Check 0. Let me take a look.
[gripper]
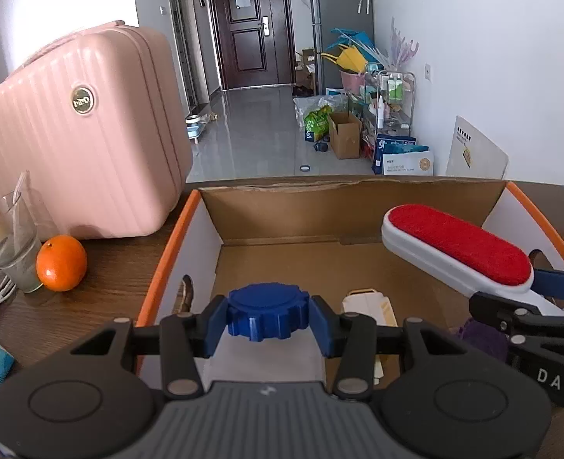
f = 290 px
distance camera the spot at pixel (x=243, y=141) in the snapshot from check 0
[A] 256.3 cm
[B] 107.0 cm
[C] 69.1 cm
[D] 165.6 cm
A
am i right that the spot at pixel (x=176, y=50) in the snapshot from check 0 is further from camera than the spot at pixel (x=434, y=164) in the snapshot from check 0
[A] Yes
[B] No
A
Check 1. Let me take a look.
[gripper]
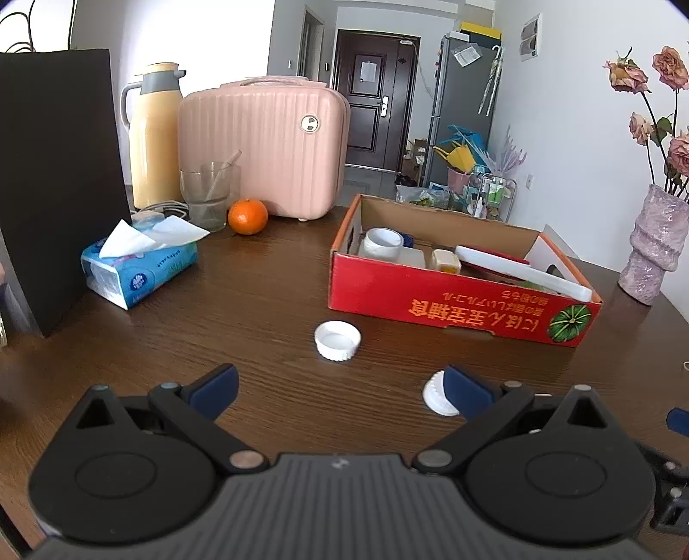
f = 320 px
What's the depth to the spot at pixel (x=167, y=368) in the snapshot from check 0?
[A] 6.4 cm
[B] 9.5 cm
A
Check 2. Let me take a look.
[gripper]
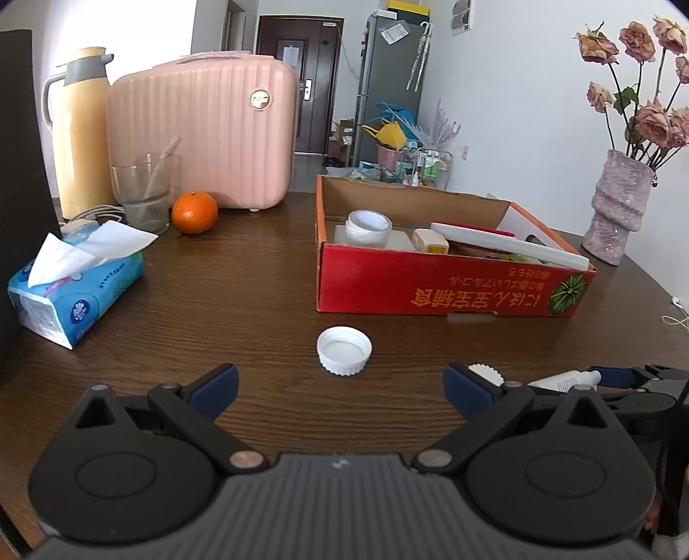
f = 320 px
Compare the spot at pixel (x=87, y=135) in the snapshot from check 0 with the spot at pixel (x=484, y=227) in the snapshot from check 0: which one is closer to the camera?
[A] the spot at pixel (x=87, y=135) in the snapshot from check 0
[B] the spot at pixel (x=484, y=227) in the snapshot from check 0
A
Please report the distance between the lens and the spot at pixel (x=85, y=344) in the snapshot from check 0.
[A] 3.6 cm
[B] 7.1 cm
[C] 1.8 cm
B
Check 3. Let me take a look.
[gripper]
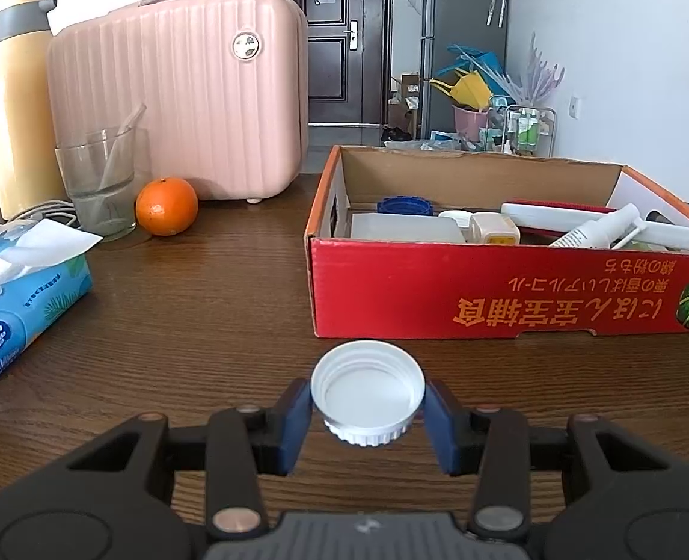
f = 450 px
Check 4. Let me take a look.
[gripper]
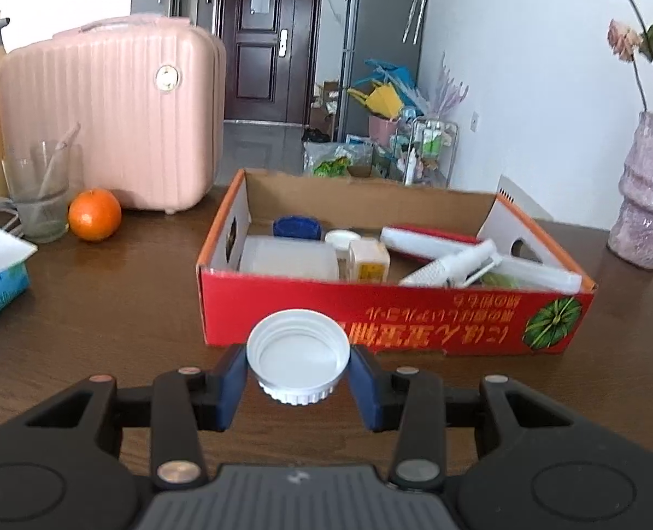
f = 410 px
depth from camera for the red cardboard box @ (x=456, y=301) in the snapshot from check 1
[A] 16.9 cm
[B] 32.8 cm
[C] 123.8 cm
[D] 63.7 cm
B
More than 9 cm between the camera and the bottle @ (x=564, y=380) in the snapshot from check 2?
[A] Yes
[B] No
A
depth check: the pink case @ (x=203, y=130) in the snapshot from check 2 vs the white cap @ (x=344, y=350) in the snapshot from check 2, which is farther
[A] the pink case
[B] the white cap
A
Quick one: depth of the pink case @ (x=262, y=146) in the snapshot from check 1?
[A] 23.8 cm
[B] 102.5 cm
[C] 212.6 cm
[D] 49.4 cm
D
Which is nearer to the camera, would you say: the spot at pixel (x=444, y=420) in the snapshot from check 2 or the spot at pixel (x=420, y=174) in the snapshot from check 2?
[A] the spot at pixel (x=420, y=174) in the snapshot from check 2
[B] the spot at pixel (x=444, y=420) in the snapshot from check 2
B
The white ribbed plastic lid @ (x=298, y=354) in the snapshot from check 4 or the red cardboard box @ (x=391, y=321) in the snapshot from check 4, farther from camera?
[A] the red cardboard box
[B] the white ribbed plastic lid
A
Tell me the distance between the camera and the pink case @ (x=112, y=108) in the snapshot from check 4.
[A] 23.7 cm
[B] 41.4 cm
B
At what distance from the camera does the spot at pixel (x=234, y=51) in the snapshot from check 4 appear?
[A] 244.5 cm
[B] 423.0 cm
B
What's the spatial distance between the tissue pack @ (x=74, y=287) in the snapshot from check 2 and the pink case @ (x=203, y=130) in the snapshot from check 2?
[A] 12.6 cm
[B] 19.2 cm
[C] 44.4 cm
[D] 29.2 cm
D
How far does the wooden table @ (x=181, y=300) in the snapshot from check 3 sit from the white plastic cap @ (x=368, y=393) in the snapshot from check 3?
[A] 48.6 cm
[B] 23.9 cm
B
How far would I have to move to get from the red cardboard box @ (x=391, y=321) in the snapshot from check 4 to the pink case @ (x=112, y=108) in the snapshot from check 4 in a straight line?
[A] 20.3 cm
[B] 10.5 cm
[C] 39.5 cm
C
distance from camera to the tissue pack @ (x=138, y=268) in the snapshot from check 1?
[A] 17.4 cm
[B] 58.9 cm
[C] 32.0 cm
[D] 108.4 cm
C
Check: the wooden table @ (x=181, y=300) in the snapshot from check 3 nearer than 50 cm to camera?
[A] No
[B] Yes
B
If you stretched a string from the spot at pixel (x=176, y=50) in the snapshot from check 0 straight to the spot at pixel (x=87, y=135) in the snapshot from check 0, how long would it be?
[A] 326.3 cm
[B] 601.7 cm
A
